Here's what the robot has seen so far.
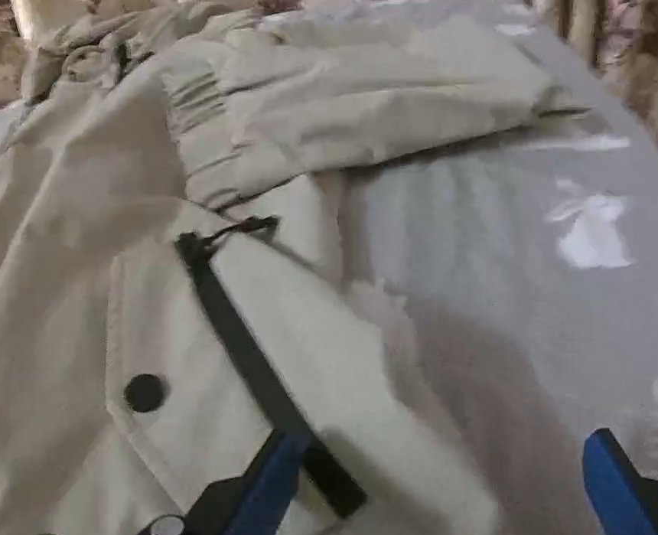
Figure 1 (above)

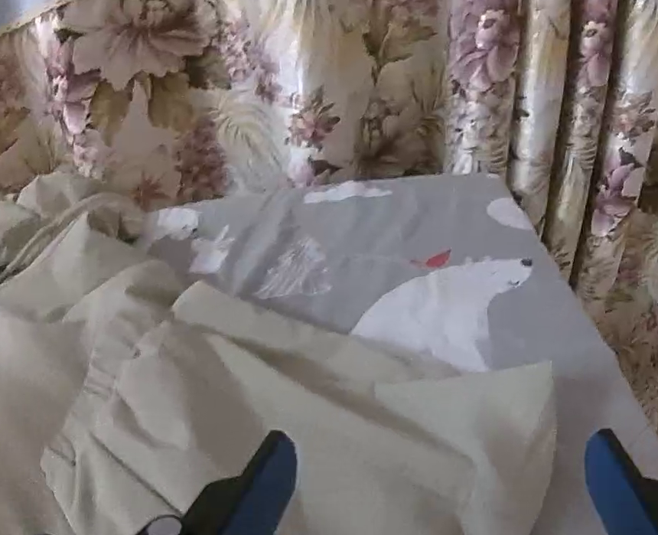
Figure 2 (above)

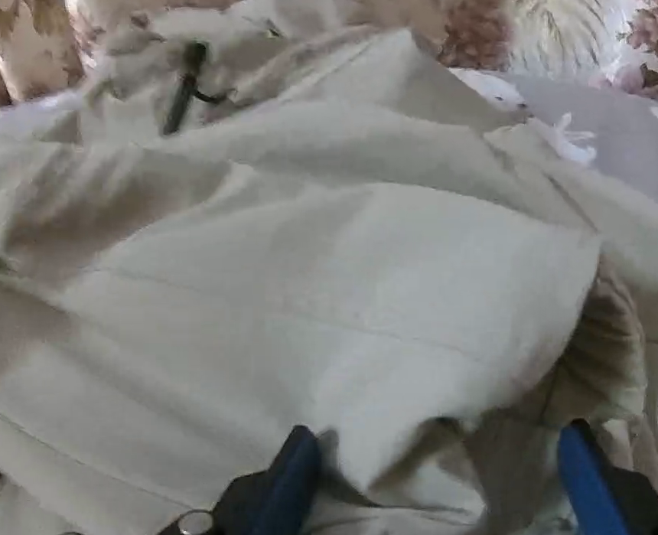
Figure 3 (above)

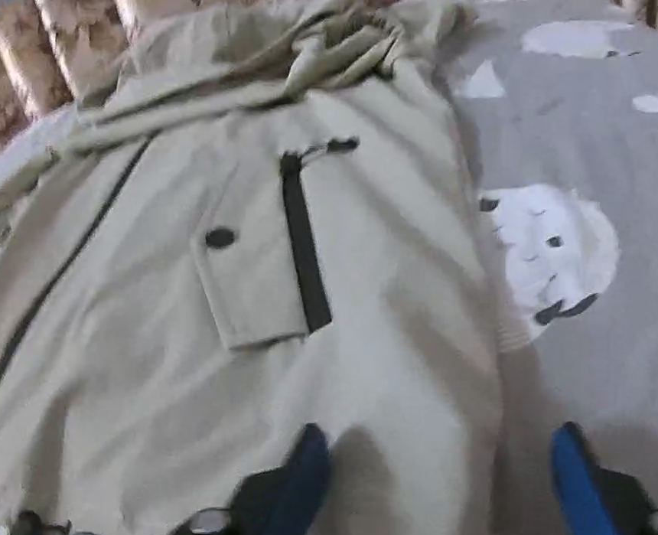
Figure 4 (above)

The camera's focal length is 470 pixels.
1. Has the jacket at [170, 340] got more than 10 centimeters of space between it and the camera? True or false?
True.
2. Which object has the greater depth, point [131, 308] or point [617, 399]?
Point [131, 308].
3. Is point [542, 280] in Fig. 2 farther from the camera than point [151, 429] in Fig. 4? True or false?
True.
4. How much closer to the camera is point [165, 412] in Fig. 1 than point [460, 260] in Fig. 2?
16 centimeters.
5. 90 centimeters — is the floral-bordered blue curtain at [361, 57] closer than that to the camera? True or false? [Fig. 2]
True.
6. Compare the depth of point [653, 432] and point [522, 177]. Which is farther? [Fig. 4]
Point [522, 177].
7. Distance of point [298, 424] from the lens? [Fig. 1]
Approx. 14 centimeters.
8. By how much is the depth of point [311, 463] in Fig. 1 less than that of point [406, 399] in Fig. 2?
8 centimeters.
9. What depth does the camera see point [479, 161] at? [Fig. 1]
Approx. 24 centimeters.
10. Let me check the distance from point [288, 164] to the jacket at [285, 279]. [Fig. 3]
Approx. 5 centimeters.
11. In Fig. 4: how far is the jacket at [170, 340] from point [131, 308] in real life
Approx. 4 centimeters.
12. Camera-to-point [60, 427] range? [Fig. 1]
Approx. 17 centimeters.
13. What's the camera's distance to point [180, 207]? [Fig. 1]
Approx. 24 centimeters.
